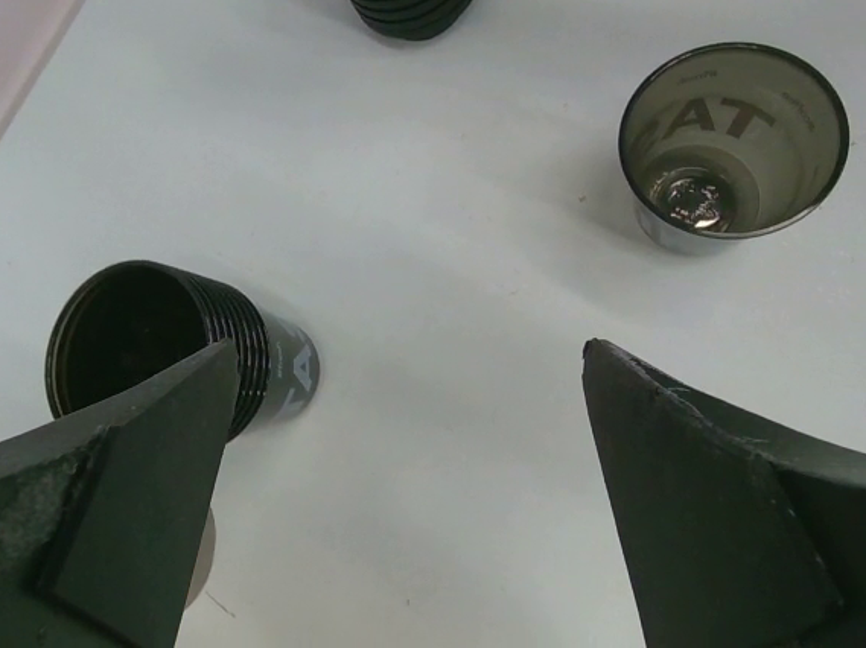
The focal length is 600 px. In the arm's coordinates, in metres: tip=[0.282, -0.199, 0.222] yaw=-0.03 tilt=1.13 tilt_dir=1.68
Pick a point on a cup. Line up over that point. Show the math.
Cup: at (735, 130)
Where the gripper would land: (514, 397)
Error right in the image ≈ 0.125 m
Error up in the image ≈ 0.133 m
Image right, in the arm's axes = (cos(yaw), sin(yaw)) = (cos(-0.03), sin(-0.03)) = (1.000, -0.030)
Image up, in the arm's axes = (-sin(yaw), cos(yaw)) = (0.030, 1.000)
Move = error right × image right + error up × image up = 0.125 × (1.000, -0.030) + 0.133 × (0.030, 1.000) = (0.129, 0.129) m
Target = tip + move = (0.282, -0.199) + (0.129, 0.129) = (0.411, -0.070) m
Distance to move = √(0.129² + 0.129²) = 0.182 m
Lined up to begin with (within 0.02 m)? 0.182 ≥ 0.02, so no
